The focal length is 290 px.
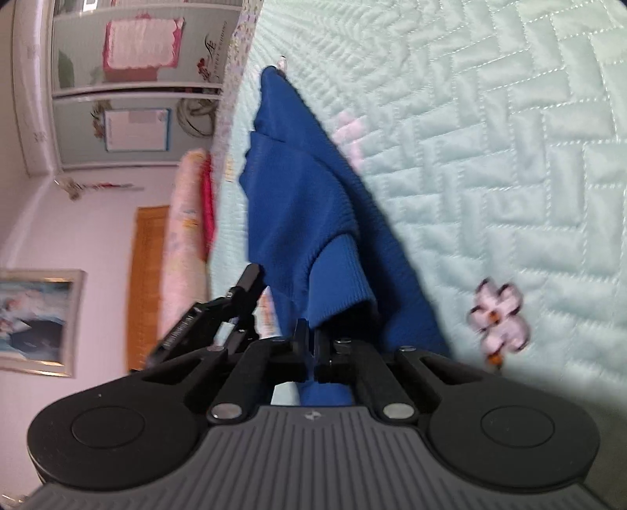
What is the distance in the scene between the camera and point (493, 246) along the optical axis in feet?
0.34

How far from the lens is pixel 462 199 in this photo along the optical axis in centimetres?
11.8

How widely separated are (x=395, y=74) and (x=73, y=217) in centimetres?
254.7

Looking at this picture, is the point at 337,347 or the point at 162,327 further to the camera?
the point at 162,327

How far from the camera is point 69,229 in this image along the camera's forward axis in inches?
65.46

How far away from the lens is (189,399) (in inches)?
2.42

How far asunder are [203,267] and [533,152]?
50.09 inches

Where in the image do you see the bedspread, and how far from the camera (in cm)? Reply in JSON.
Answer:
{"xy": [490, 137], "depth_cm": 10.0}

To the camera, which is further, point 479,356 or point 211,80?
point 211,80

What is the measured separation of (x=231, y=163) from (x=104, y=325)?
138.2 cm

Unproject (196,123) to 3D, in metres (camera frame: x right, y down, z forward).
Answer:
(-1.033, -1.159, 2.223)

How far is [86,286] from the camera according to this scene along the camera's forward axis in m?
1.48

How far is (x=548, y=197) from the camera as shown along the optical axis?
7.8cm

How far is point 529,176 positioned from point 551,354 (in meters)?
0.07

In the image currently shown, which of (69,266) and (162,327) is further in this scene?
(69,266)

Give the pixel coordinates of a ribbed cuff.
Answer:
(341,279)

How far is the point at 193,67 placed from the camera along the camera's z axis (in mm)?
1812

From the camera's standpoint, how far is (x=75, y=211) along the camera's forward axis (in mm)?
1772

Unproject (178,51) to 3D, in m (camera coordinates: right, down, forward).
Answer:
(-1.050, -1.577, 1.654)
